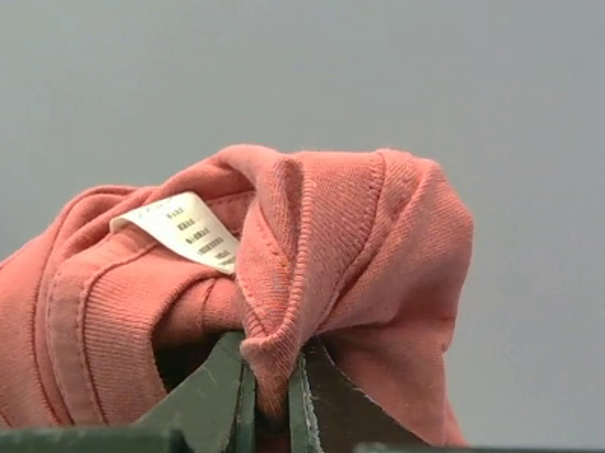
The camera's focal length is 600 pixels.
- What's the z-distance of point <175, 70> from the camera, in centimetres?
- about 59.5 centimetres
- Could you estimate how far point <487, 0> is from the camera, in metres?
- about 0.488 metres
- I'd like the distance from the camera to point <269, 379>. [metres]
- about 0.105 metres
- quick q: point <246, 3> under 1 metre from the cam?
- yes
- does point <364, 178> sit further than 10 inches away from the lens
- no
